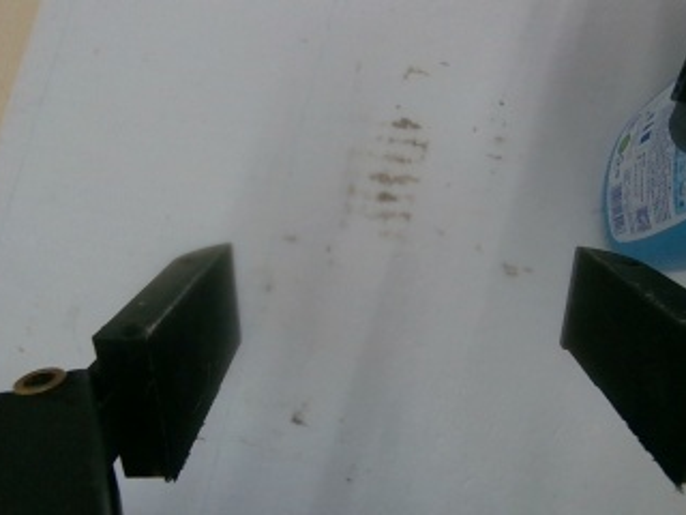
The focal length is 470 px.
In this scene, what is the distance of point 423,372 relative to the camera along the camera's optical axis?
25.3 centimetres

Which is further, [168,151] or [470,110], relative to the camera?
[168,151]

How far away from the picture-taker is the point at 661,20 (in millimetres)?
259

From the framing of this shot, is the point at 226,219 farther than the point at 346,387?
Yes

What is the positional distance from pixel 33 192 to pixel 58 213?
0.025m

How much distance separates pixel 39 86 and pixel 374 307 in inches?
10.54

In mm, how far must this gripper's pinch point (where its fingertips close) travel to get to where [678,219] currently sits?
140

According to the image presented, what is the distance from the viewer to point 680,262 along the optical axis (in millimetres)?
196

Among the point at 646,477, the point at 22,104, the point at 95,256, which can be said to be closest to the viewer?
the point at 646,477

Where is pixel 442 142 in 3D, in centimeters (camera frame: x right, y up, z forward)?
(5.8, 6.7, 26.9)

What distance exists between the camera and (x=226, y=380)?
0.882 ft

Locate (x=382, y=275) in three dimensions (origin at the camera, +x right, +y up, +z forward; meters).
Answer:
(0.023, -0.010, 0.264)

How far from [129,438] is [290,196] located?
0.705 feet

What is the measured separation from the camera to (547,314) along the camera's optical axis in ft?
0.813

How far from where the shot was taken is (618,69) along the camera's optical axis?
0.259 meters

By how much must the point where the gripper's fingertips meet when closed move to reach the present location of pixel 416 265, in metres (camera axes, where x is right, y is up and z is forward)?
(0.029, 0.003, 0.149)

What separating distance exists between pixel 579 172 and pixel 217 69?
22.8cm

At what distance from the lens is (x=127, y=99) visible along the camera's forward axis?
30.4cm

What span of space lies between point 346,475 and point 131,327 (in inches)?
8.35

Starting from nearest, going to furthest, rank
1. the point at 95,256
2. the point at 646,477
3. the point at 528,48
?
the point at 646,477 < the point at 528,48 < the point at 95,256

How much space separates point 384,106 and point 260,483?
0.747 feet

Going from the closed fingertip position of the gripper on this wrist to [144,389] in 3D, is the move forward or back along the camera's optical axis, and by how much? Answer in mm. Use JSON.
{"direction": "back", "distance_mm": 42}

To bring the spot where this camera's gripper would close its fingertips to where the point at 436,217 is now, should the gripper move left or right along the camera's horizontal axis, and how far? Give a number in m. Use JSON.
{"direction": "right", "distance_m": 0.040}

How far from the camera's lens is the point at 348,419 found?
0.256 m

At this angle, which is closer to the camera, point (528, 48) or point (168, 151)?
point (528, 48)

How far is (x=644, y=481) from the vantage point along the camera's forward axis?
0.755ft

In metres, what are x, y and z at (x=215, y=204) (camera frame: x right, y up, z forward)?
(-0.077, 0.032, 0.285)
